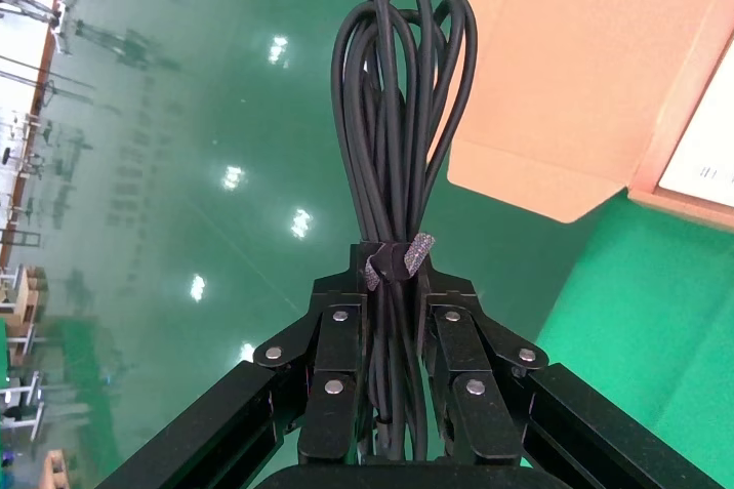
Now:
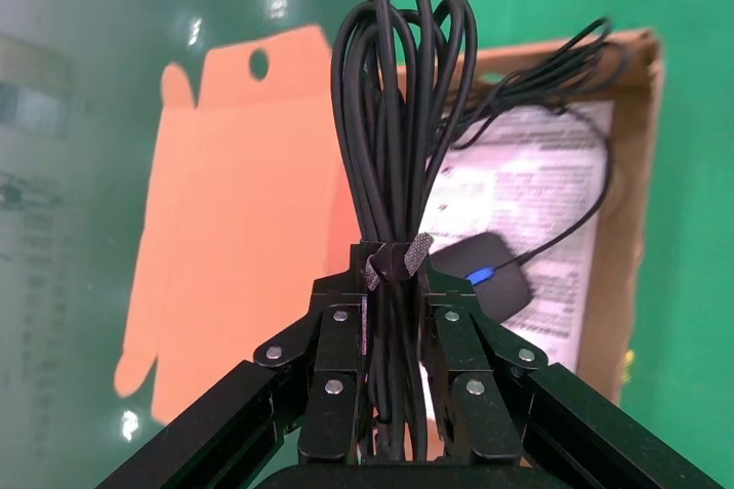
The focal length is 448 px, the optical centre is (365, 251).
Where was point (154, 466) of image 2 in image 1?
on the gripper
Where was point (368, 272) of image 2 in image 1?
on the gripper
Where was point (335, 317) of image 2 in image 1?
on the gripper
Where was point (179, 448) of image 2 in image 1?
on the gripper
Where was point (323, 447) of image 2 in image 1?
on the gripper
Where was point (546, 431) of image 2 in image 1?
on the gripper
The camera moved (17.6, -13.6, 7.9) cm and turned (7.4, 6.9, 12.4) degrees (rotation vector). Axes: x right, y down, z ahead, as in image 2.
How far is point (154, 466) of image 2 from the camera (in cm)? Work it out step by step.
Match in image 1: it moves with the camera, so can't triangulate
Depth ≈ 7.5 cm
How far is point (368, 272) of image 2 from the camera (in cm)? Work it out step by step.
Match in image 1: it moves with the camera, so can't triangulate
Depth ≈ 14.2 cm
